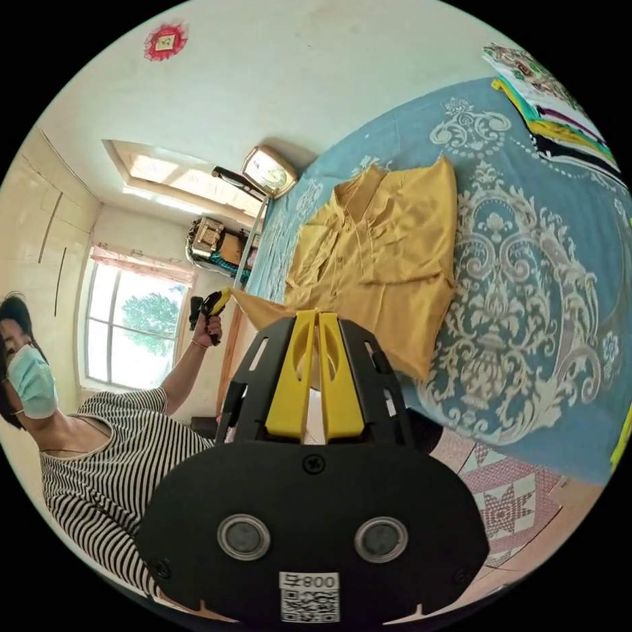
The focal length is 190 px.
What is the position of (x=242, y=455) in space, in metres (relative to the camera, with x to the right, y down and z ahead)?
(-0.022, 0.041, 0.045)

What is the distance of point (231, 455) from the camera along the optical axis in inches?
1.74

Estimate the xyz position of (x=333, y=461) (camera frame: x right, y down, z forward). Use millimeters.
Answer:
(5, 42, 45)

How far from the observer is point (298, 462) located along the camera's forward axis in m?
0.04

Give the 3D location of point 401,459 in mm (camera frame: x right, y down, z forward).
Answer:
(26, 43, 45)

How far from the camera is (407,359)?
25.9 cm

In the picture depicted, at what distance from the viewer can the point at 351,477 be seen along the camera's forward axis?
41 mm

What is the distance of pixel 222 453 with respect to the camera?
0.144 ft

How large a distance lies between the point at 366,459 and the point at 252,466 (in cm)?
3.3

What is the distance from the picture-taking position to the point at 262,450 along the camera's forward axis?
1.85 inches

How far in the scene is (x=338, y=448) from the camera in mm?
49

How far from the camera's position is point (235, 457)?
4.4 cm

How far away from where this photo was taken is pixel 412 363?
0.25 meters
